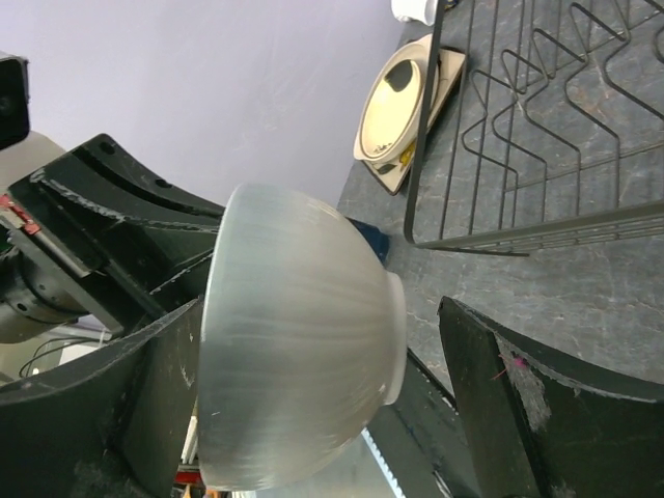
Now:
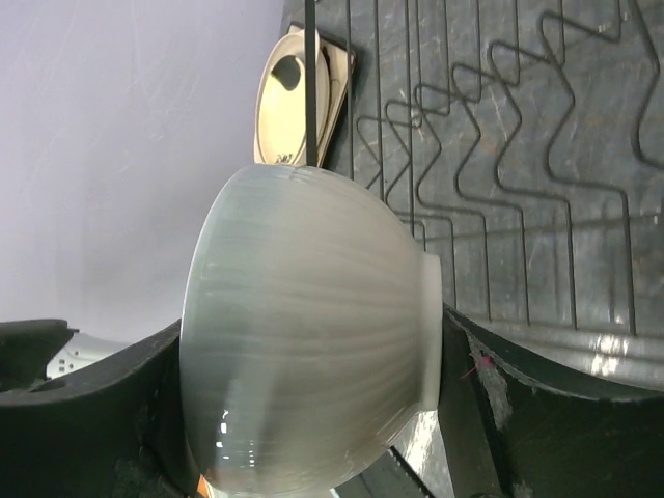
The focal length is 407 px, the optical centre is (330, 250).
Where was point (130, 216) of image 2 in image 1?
[232, 190]
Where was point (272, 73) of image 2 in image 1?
[385, 77]
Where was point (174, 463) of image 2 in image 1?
on the gripper
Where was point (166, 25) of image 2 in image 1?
[301, 37]
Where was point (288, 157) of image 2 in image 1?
[387, 145]
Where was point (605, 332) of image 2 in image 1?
out of view
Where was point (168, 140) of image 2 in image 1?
[280, 132]
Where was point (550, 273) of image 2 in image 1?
[642, 201]
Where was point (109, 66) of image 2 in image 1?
[249, 62]
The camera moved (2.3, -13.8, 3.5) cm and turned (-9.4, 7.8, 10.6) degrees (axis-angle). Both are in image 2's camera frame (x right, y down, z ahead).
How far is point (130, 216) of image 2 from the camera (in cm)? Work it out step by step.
In image 1: (232, 190)
Lens distortion: small
Without the rotation = (232, 190) rotated by (9.4, -7.8, -10.6) degrees = (150, 142)
Disparity in y = 142 - 216 = -74 px
Pixels from centre = 142 - 250 = -108 px
Depth = (focal length · move down - pixels from centre · move ahead) / disparity = (407 · (-13.8) - (-108) · 3.5) / (-74) = (-5616.6 - (-378)) / (-74) = -5238.6 / (-74) = 70.8 cm
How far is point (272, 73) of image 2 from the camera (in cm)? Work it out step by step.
In image 1: (385, 77)
Lens distortion: small
Without the rotation = (385, 77) rotated by (9.4, -7.8, -10.6) degrees = (290, -10)
Disparity in y = -10 - 73 = -83 px
Pixels from centre = -10 - 250 = -260 px
Depth = (focal length · move down - pixels from centre · move ahead) / disparity = (407 · (-13.8) - (-260) · 3.5) / (-83) = (-5616.6 - (-910)) / (-83) = -4706.6 / (-83) = 56.7 cm
